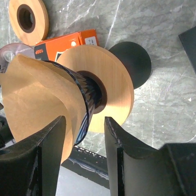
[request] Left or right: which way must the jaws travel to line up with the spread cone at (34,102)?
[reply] Left.
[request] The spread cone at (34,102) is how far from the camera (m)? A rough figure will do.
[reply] 0.16 meters.
